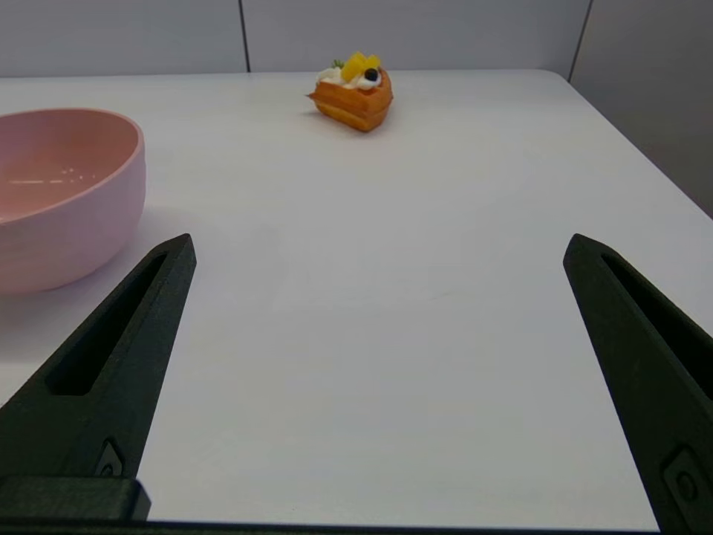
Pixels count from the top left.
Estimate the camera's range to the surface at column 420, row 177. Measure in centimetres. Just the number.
39.2
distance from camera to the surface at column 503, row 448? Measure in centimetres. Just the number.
20.3
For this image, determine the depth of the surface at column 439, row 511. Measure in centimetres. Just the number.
18.1
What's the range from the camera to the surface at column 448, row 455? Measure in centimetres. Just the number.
20.0
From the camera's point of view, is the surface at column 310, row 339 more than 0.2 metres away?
Yes
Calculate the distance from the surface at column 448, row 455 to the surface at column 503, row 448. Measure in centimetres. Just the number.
2.3
